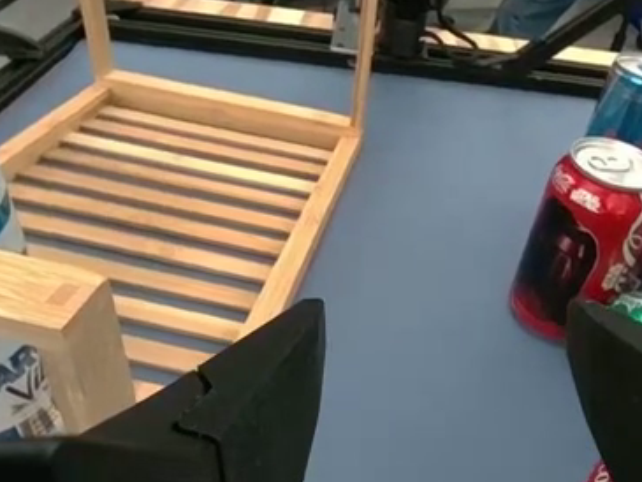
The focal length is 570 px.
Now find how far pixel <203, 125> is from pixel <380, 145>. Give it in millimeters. approx. 166 mm
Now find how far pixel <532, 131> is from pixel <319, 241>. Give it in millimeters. approx. 307 mm
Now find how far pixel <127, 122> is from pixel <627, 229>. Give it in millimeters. approx. 428 mm
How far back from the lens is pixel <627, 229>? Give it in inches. approx. 11.6 in
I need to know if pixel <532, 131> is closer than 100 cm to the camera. yes
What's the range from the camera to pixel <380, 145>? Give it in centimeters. approx. 54.7 cm
